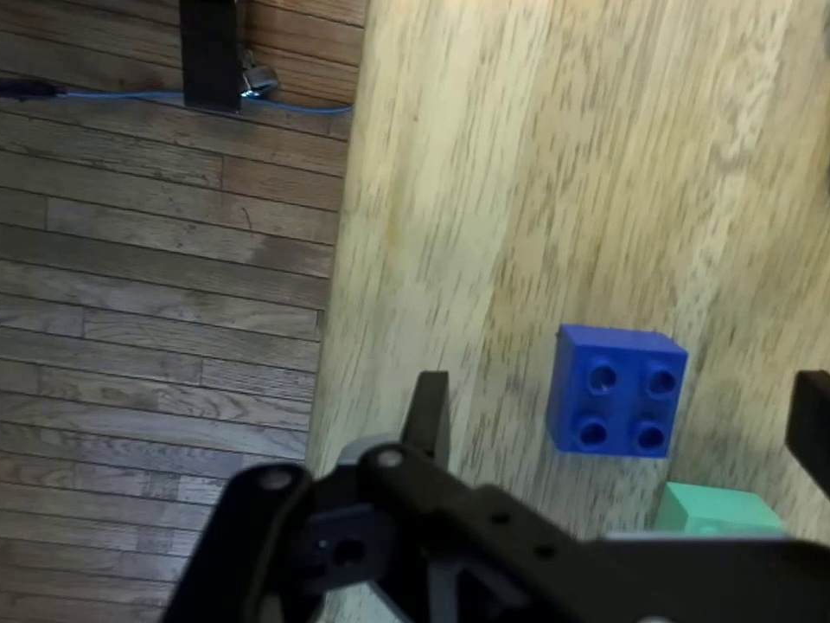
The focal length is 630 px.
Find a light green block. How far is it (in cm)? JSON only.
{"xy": [704, 511], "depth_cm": 18.6}
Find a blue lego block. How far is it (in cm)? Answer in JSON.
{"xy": [620, 366], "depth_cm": 17.0}
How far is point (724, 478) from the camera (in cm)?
20.4
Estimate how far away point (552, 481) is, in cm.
20.0
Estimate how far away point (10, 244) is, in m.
1.034
